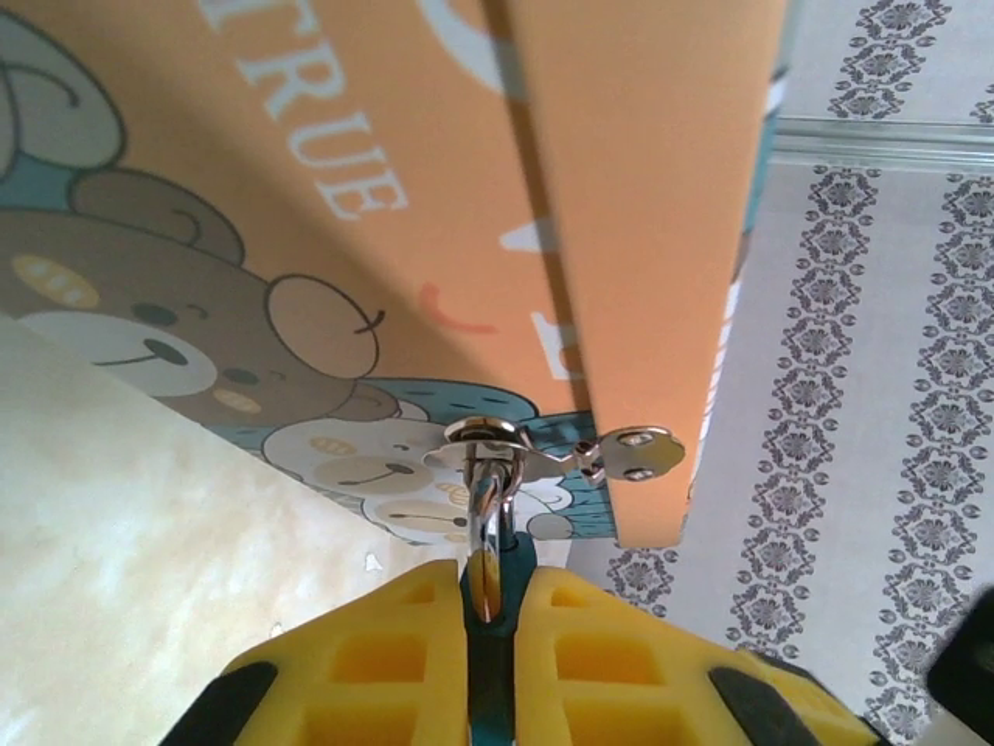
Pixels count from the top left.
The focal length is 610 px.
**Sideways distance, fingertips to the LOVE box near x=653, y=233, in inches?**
Looks like 0.5 in right.

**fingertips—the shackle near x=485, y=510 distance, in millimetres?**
About 19 mm.

